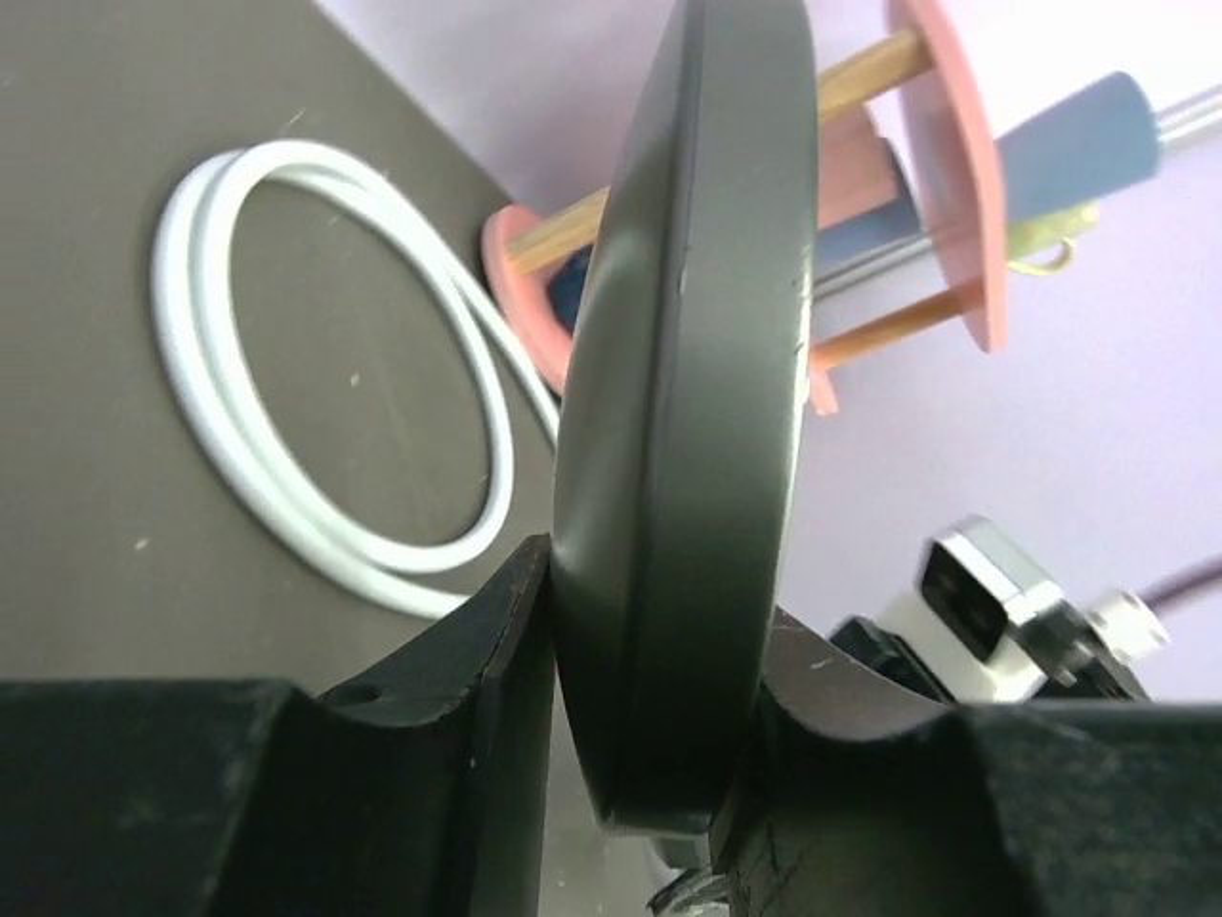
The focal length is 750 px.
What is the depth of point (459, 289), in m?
0.521
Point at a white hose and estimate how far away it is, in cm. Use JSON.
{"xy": [193, 297], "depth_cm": 30.2}
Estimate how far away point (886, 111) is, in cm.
72.4
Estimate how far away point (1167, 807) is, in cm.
3.2
